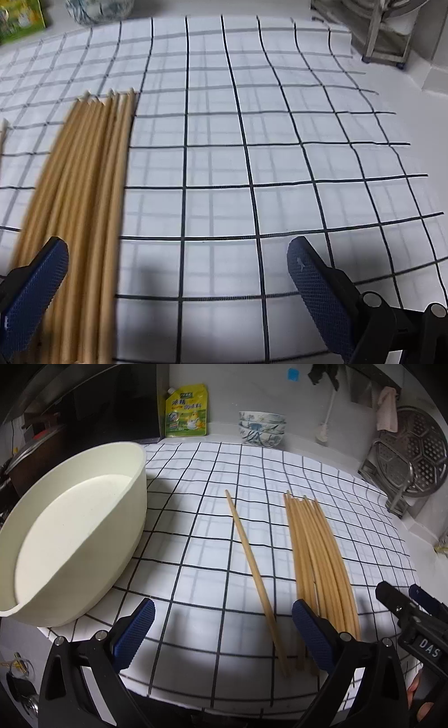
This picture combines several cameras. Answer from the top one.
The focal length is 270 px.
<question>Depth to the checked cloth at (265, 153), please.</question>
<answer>0.21 metres</answer>
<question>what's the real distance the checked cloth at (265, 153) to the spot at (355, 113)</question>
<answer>0.11 metres</answer>
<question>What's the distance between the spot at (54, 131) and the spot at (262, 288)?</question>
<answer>0.22 metres</answer>
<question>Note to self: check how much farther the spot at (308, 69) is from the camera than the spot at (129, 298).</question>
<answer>0.14 metres</answer>
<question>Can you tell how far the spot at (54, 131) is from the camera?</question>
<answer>0.22 metres</answer>
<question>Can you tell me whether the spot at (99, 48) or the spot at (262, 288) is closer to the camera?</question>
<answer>the spot at (262, 288)</answer>
